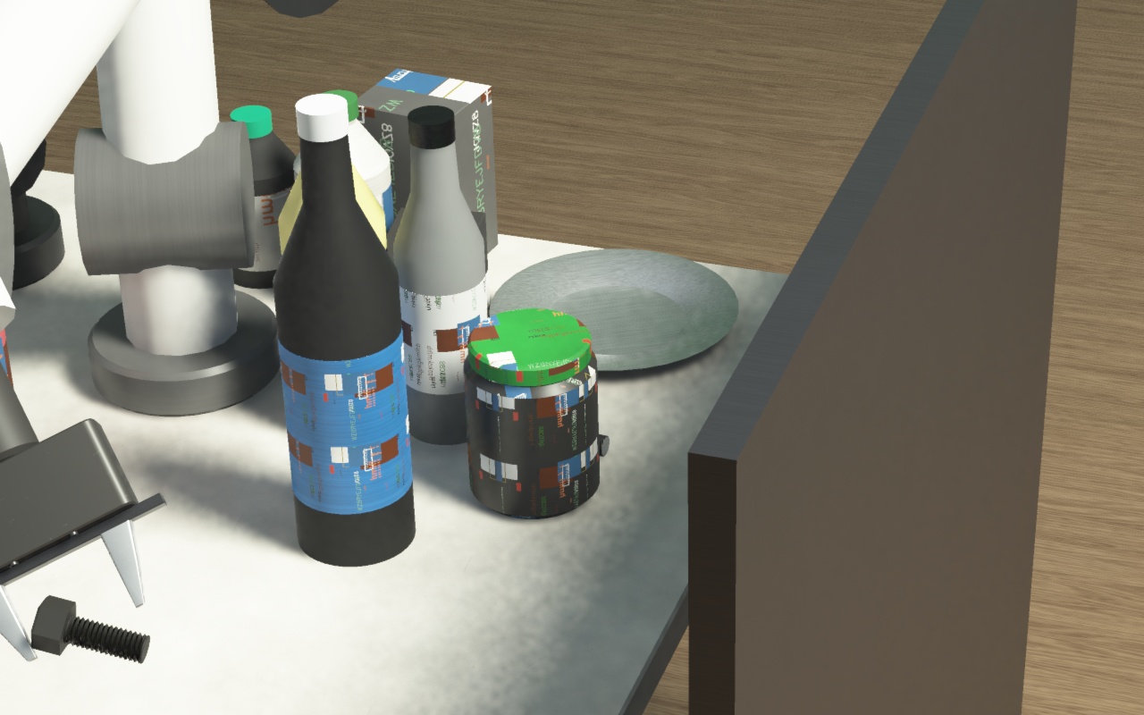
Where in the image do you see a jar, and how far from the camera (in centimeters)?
(532, 413), 160.1 centimeters

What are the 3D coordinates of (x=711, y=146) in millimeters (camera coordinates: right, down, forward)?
(194, -293, 3543)

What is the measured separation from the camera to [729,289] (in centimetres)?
187.7

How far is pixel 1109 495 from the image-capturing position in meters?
2.765

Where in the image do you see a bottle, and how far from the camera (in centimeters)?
[437, 281], 166.5 centimeters

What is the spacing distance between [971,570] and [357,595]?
1.323 feet

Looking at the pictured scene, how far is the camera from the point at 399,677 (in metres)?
1.508

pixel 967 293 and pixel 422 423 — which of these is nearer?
pixel 967 293

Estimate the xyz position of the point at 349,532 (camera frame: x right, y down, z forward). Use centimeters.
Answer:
(-13.9, 10.9, 159.4)

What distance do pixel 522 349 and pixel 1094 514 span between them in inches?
50.53

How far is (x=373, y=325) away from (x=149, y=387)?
28.7 centimetres

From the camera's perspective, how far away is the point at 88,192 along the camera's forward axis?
67.05 inches

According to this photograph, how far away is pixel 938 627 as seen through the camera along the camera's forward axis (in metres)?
1.571

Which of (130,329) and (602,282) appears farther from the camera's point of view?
(602,282)

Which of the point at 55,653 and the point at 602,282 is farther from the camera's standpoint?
the point at 602,282

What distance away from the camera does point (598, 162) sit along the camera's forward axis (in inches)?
138.14

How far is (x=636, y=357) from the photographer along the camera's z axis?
1803 mm

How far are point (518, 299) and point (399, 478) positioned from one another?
0.315 m

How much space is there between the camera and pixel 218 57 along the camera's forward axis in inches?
151.71
